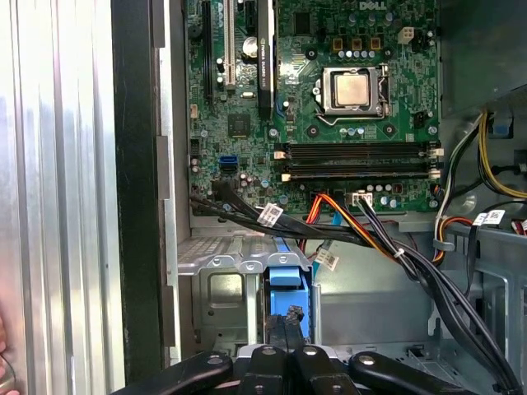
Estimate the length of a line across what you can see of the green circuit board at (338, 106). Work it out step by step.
True size: about 24.3 cm
Edge pixels: (189, 106), (437, 106)
Size in pixels = 437 - 189 = 248 px
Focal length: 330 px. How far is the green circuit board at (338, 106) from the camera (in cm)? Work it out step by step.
Distance = focal length * true size / size in pixels = 330 * 24.3 / 248 = 32.3 cm
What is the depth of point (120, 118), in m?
0.157
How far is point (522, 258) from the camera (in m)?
0.223
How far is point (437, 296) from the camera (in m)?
0.242
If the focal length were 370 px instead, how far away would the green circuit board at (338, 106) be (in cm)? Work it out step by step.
Distance = focal length * true size / size in pixels = 370 * 24.3 / 248 = 36.3 cm
